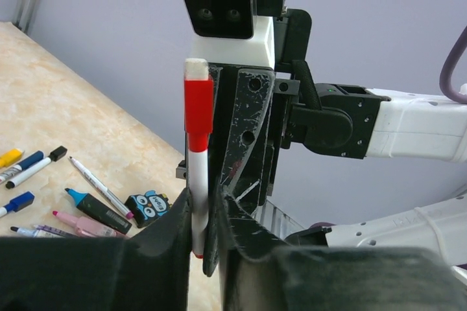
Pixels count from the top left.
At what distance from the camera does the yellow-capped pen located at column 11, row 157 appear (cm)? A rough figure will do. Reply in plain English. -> Maybe 35cm.
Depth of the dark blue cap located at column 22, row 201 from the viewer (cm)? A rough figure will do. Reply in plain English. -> Roughly 32cm.
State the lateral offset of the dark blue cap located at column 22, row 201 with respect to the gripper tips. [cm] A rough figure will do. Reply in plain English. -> Just about 21cm to the left.
